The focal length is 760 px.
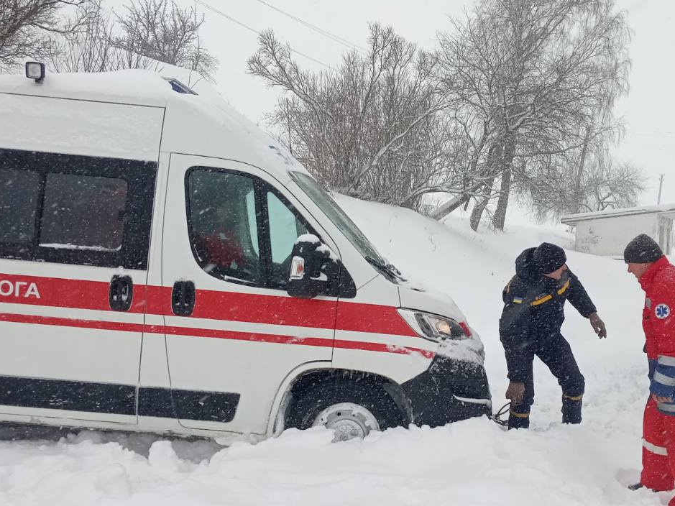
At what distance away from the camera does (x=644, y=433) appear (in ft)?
15.3

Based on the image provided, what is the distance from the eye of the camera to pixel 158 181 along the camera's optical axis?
4.76 m

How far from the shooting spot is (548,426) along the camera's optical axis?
6050 millimetres

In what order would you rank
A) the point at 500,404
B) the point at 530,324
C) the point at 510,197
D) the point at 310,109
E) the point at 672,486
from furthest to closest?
the point at 510,197 → the point at 310,109 → the point at 500,404 → the point at 530,324 → the point at 672,486

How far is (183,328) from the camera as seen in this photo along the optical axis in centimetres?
464

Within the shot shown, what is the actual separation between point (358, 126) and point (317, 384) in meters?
15.6

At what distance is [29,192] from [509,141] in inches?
701

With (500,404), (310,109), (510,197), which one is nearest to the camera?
(500,404)

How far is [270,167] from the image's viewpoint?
4.82 meters

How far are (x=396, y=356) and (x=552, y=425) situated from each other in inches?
83.8

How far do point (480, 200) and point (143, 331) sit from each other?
59.5 ft

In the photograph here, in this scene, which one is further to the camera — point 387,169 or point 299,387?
point 387,169

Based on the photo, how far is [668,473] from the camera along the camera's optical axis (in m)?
4.56

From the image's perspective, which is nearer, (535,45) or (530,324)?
(530,324)

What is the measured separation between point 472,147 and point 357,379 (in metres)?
17.5

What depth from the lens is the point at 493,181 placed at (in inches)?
822

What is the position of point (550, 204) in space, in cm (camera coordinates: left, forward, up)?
(-668, 2336, 153)

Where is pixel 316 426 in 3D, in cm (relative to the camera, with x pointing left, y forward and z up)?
(12, 456, -104)

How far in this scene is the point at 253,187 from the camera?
4.77 metres

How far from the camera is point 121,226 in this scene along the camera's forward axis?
4.74 metres

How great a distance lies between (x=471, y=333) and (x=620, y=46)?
2433 cm

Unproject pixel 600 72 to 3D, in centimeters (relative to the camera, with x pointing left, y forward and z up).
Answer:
(-824, 2327, 565)
